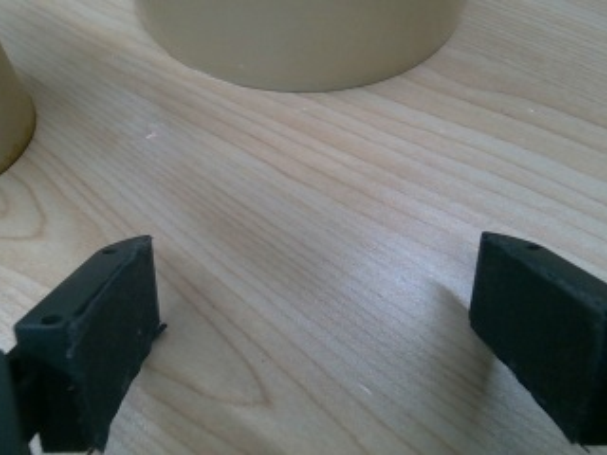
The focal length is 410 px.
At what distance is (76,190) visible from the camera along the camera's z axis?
117 mm

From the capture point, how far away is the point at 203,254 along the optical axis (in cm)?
10.9

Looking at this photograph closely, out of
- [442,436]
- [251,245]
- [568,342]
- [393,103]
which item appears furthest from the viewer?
[393,103]

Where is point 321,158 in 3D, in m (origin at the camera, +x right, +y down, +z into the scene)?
(0.005, -0.021, 0.127)

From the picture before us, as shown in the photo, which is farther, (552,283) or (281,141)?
(281,141)

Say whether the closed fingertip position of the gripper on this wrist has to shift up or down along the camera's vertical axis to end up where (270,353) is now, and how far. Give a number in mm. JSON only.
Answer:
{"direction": "down", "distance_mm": 23}

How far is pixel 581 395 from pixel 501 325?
19 mm

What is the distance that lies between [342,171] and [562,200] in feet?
0.210

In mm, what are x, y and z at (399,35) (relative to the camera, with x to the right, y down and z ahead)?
(30, -61, 131)

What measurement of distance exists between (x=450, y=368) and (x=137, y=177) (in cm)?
9.9

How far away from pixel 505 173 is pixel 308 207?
0.061 meters

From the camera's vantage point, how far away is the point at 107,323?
6.3 cm

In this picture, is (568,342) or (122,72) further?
(122,72)

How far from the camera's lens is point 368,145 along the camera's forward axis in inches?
5.12

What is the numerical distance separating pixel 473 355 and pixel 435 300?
1.5 cm

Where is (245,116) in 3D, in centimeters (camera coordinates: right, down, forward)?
(-1.9, -3.6, 13.3)

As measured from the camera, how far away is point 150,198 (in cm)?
11.7

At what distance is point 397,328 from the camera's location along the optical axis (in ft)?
0.335

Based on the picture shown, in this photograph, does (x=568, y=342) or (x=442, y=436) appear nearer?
(x=568, y=342)

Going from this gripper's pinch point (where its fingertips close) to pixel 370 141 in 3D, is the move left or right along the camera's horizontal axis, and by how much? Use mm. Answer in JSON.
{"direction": "right", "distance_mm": 19}

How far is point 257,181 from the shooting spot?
0.121 meters

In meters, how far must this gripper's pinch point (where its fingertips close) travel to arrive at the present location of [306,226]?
0.007

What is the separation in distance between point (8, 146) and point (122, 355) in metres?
0.087

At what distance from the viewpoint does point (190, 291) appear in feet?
0.340

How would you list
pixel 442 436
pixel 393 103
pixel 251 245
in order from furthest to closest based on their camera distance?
1. pixel 393 103
2. pixel 251 245
3. pixel 442 436

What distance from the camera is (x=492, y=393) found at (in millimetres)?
96

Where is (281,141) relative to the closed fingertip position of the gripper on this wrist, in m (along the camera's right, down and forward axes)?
(-0.009, -0.033, 0.016)
